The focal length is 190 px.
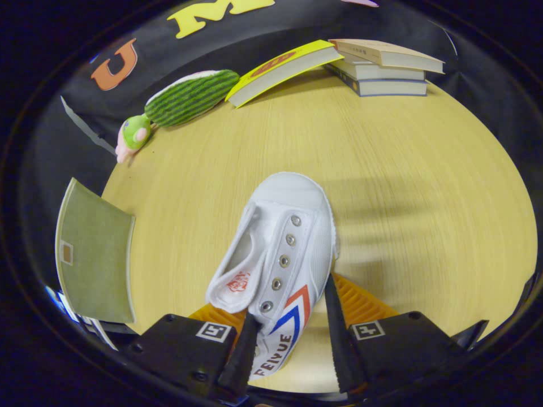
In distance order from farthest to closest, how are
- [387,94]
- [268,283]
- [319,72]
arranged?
1. [319,72]
2. [387,94]
3. [268,283]

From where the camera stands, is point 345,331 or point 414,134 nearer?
point 345,331

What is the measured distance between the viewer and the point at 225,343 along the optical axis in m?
0.054

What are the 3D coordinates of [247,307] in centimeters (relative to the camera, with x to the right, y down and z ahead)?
(-1.6, 6.9, 9.3)

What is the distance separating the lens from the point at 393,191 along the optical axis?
0.494 feet

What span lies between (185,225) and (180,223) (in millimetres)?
16

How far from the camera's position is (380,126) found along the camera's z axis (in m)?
0.191

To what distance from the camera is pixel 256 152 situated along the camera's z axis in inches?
9.62

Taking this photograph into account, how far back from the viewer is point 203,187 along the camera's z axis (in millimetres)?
259

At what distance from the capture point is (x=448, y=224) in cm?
11.2

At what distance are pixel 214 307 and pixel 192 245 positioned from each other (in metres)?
0.145

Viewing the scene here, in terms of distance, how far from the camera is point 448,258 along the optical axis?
0.100m

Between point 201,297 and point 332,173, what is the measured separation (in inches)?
8.74

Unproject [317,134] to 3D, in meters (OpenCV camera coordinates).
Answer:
(0.056, -0.102, 0.219)

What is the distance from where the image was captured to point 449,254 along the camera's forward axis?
3.99 inches

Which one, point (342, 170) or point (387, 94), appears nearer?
point (342, 170)

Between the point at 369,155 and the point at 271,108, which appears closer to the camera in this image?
the point at 369,155

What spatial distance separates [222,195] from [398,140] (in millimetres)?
235

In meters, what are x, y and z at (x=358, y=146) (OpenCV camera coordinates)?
(0.098, -0.077, 0.188)

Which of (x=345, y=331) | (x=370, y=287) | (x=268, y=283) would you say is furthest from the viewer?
(x=370, y=287)

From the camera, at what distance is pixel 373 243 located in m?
0.140

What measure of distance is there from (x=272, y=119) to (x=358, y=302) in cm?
29.4

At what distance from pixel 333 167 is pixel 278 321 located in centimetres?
17.3
